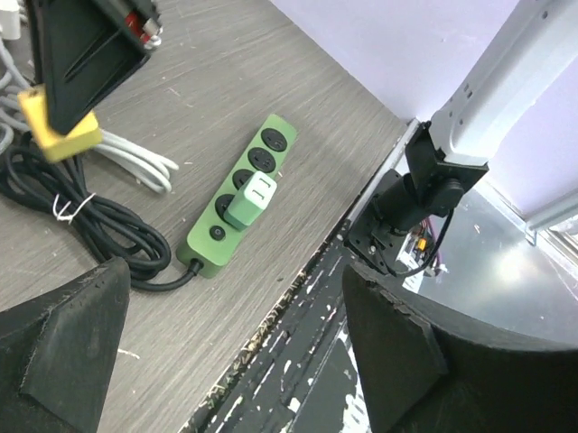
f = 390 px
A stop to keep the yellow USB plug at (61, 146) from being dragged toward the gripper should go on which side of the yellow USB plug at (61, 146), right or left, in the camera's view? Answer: right
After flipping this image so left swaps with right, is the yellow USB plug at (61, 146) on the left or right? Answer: right
